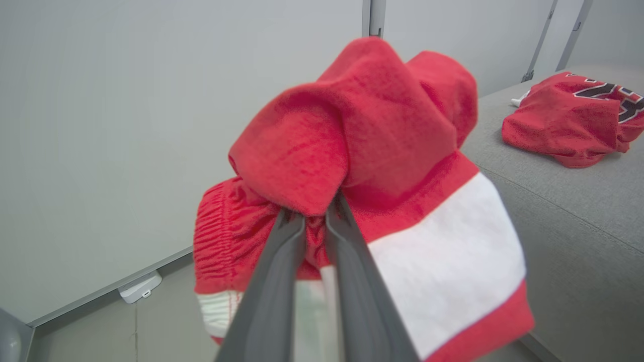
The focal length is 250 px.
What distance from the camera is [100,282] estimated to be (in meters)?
0.553

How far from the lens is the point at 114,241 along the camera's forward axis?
1.740ft

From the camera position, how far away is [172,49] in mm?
433

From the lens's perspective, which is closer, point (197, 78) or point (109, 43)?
point (109, 43)

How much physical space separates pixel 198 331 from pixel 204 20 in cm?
64.6

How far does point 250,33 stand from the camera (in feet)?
1.613

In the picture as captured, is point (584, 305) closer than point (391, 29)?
Yes

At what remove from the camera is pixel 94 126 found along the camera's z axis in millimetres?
421

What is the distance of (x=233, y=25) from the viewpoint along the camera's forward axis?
0.468 meters

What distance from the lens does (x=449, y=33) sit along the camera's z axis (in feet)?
2.637

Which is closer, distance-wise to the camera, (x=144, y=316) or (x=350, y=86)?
(x=350, y=86)

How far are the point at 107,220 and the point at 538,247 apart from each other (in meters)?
0.781

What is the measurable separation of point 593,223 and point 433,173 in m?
0.376

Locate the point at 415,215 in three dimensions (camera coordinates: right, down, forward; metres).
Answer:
(0.035, 0.016, 0.093)

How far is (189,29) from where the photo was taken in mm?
434

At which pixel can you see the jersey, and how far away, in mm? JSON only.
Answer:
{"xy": [568, 123], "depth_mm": 352}

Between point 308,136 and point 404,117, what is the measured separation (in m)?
0.033

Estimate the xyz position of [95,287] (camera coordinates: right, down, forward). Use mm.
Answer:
(-535, 271, 553)
